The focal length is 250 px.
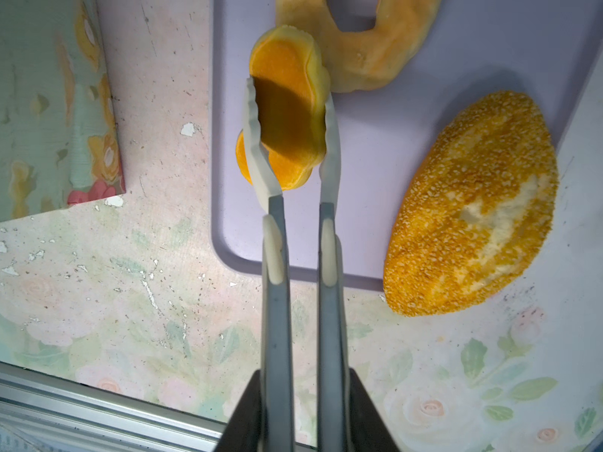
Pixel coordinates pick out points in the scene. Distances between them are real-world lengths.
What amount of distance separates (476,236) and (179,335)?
0.949 ft

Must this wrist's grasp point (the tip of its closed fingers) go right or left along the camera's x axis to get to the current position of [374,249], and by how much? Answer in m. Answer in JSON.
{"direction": "right", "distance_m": 0.069}

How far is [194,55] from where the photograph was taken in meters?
0.198

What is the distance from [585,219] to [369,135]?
20.9 centimetres

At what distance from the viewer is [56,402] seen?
0.307 meters

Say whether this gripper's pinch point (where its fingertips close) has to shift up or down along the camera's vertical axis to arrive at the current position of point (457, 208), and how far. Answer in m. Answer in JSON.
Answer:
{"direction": "up", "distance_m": 0.065}

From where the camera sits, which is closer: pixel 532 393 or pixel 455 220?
pixel 455 220

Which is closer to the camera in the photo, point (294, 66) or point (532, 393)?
point (294, 66)

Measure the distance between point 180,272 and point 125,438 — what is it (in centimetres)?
25.3

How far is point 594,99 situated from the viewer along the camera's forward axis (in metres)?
0.201

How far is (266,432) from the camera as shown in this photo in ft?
0.195

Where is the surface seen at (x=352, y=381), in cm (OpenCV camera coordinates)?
(1.7, 4.9, 8.3)

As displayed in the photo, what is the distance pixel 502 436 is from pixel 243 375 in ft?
1.076

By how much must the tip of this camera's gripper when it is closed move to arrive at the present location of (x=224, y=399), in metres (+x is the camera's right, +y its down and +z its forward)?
(-0.092, 0.142, 0.206)

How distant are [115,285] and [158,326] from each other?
5.9 cm

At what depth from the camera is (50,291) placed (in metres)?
0.261

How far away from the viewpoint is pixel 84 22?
0.173 metres

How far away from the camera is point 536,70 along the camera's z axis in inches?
7.62

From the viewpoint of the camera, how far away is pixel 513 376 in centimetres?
27.9

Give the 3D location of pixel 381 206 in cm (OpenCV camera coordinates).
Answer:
(7.0, -1.5, 22.4)

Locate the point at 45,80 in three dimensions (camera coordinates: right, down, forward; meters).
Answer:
(-0.139, -0.073, 0.141)

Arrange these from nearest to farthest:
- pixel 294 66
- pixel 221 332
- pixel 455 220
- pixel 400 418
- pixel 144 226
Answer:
pixel 294 66, pixel 455 220, pixel 144 226, pixel 221 332, pixel 400 418

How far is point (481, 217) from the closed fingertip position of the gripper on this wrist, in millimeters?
151

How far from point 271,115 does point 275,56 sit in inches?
1.02

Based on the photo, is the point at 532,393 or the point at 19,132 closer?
the point at 19,132

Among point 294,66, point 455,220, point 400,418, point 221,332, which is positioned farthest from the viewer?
point 400,418

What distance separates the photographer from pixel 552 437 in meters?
0.305
